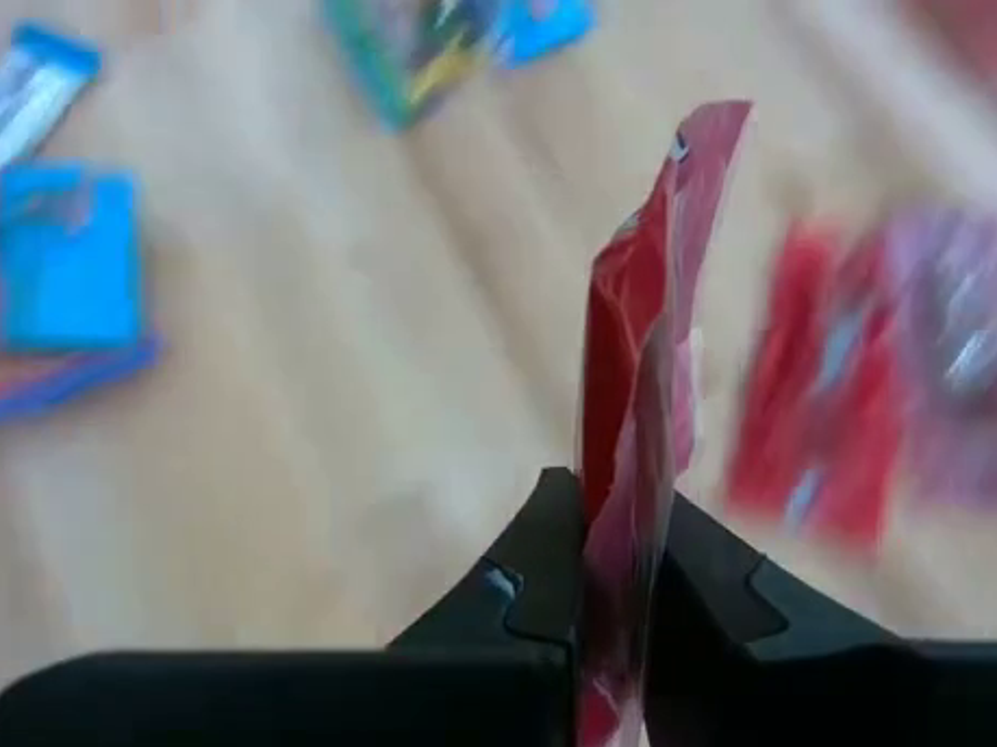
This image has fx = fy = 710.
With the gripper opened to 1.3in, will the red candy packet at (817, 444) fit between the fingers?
Nope.
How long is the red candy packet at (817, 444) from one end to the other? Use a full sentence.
The estimate for the length of the red candy packet at (817, 444) is 4.3in.
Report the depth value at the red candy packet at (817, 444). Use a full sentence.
The distance between the camera and the red candy packet at (817, 444) comes out to 9.7in.
